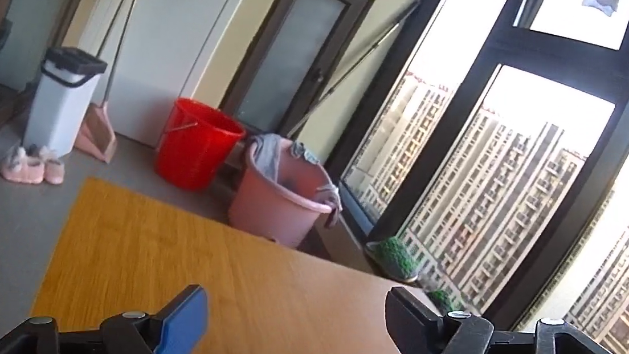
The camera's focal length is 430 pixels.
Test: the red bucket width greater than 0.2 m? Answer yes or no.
Yes

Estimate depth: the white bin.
1.26 m

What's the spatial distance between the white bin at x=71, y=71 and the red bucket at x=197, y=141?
0.62 m

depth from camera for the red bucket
1.72 m

